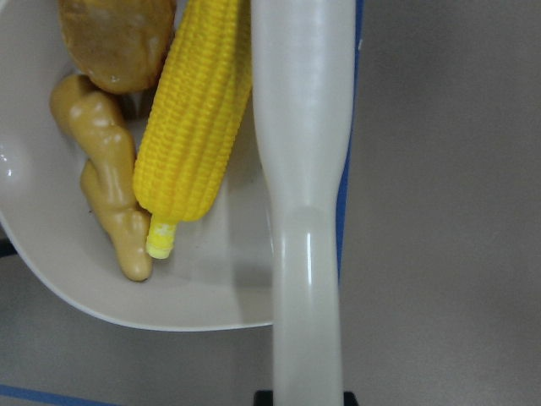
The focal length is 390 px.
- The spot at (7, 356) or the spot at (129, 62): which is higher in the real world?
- The spot at (129, 62).
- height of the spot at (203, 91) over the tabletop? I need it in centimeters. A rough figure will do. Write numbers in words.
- Five centimetres.
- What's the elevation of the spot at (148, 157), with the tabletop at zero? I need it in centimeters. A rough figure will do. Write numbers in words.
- Five centimetres.
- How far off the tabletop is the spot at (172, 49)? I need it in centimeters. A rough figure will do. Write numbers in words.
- Five centimetres.
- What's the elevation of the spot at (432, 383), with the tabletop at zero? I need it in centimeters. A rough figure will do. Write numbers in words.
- Zero centimetres.
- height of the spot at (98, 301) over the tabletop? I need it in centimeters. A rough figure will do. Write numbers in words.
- Five centimetres.
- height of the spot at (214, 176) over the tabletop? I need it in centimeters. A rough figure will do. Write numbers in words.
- Four centimetres.
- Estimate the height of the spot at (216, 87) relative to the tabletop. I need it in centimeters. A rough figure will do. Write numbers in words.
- Five centimetres.
